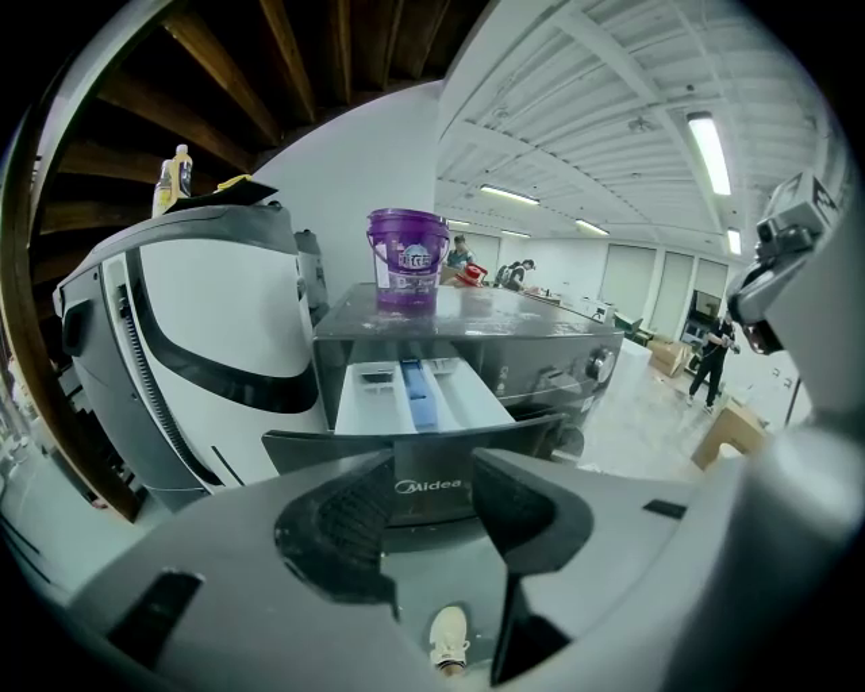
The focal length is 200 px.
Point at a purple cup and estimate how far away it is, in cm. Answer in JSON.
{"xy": [410, 241], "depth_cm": 36.3}
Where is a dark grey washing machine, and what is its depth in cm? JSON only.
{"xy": [545, 361], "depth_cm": 30.2}
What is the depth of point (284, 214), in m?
0.423
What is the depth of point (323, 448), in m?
0.105
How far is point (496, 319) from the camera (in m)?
0.350
